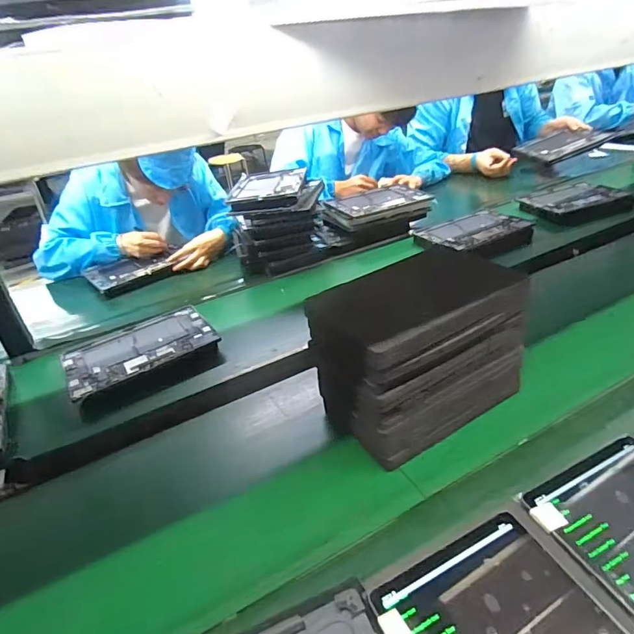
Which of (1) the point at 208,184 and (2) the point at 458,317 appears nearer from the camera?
(2) the point at 458,317

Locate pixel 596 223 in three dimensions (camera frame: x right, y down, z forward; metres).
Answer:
(0.693, -0.231, 1.106)

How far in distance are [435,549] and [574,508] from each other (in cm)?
15.1

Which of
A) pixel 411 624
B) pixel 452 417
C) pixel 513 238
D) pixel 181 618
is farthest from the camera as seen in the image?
pixel 513 238

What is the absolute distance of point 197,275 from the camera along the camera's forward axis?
114.6 centimetres

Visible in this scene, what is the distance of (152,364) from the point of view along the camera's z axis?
30.07 inches

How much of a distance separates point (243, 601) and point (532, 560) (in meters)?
0.285

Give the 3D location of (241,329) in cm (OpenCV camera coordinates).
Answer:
(-15.4, 2.6, 90.7)

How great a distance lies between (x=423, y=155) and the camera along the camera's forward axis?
1.644 meters

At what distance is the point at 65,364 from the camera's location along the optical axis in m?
0.791

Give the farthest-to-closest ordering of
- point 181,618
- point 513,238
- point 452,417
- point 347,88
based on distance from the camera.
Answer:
1. point 513,238
2. point 452,417
3. point 181,618
4. point 347,88

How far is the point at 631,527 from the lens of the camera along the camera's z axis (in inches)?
16.88

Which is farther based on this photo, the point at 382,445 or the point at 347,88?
the point at 382,445

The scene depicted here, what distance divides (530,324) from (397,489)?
72.8 cm

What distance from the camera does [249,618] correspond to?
16.47 inches

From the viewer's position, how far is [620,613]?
369 millimetres

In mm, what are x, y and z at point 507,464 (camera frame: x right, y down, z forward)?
(230, 177, 537)

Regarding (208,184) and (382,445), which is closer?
(382,445)

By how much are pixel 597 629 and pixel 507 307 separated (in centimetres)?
32.4

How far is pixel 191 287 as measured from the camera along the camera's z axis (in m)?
1.117

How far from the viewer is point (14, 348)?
0.835 m

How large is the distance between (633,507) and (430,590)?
0.228m

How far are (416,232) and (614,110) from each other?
1.411 m
